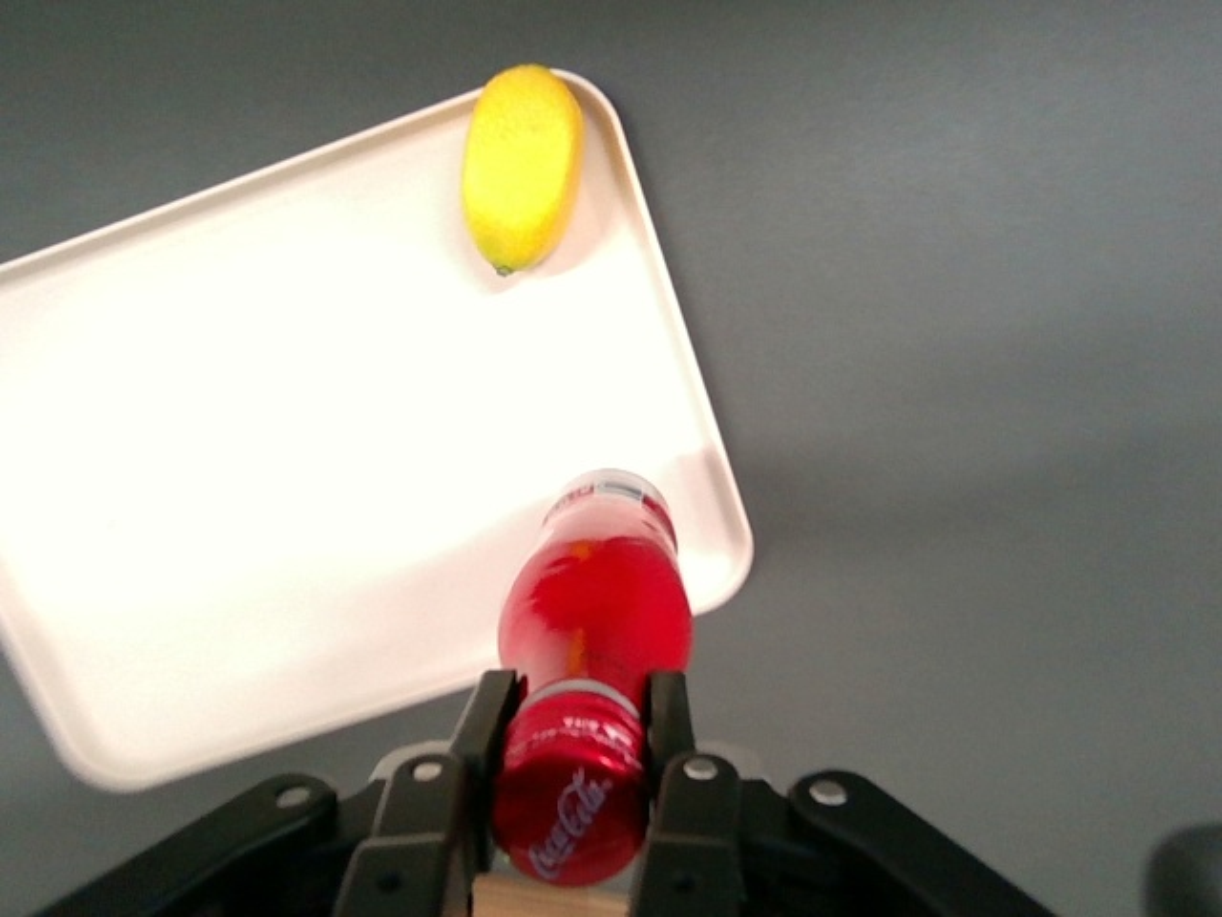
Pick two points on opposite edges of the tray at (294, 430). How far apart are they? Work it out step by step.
Real size ≈ 26.5 cm
Opposite edges: (248, 177), (413, 702)
Size in the image = √((413 - 248)² + (702 - 177)²) = 550 px
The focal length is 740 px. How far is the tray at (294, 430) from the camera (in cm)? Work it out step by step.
Distance from the camera = focal length × real size / size in the image = 740 × 26.5 / 550 = 35.7 cm
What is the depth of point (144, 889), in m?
0.09
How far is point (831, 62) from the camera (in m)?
0.33
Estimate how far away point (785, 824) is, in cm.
10.2
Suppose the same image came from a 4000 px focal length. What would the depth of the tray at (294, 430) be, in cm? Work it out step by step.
Distance from the camera = focal length × real size / size in the image = 4000 × 26.5 / 550 = 192.7 cm
